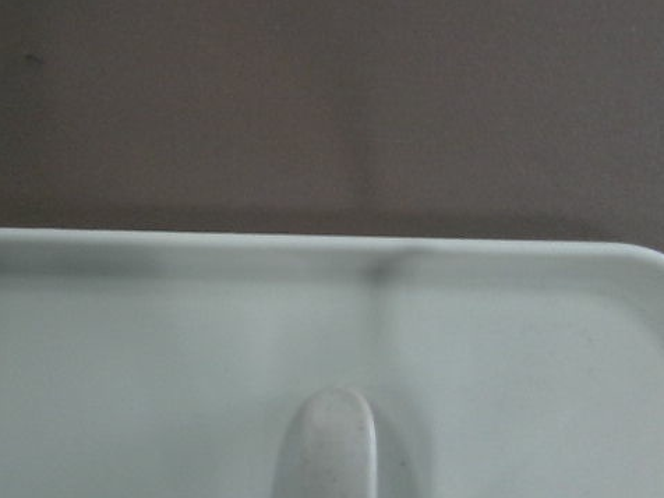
depth reading for point (494,382): 165 mm.
point (29,9) observed depth: 159 mm.
point (610,345) observed depth: 167 mm.
point (140,76) z-depth: 160 mm.
point (311,398) distance from lens: 161 mm.
distance between point (140,76) and point (168,334): 65 mm.
3D dist point (29,9) to point (311,398): 121 mm.
